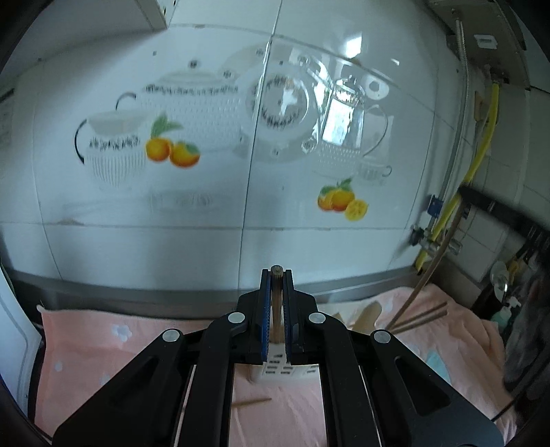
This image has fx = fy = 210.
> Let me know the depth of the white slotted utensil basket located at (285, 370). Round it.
24cm
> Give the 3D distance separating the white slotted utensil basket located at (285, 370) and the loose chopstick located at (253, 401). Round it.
8cm
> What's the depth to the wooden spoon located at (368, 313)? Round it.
30cm
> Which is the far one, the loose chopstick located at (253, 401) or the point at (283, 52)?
the loose chopstick located at (253, 401)
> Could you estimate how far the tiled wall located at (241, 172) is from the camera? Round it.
24cm
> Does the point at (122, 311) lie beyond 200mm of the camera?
yes
